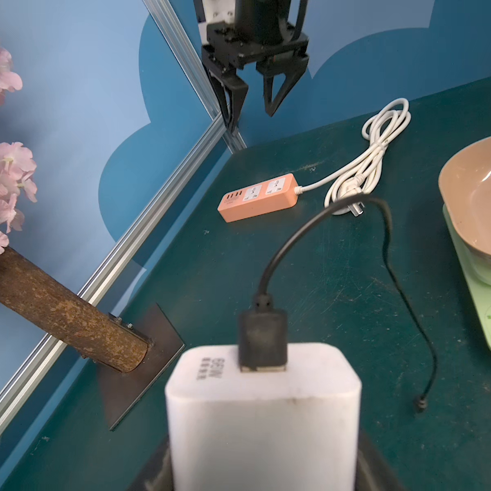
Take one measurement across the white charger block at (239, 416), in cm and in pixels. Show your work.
True size ≈ 4.6 cm
Opposite edges: (167, 416), (359, 416)
Size in the image = 359 - 167 = 192 px
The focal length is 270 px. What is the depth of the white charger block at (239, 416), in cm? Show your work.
Depth = focal length · true size / size in the image = 270 · 4.6 / 192 = 6.5 cm
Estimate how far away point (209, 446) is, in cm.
6.5
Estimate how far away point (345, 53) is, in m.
0.496
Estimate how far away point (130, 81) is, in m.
0.537
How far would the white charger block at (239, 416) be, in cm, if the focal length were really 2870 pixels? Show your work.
Depth = focal length · true size / size in the image = 2870 · 4.6 / 192 = 68.8 cm
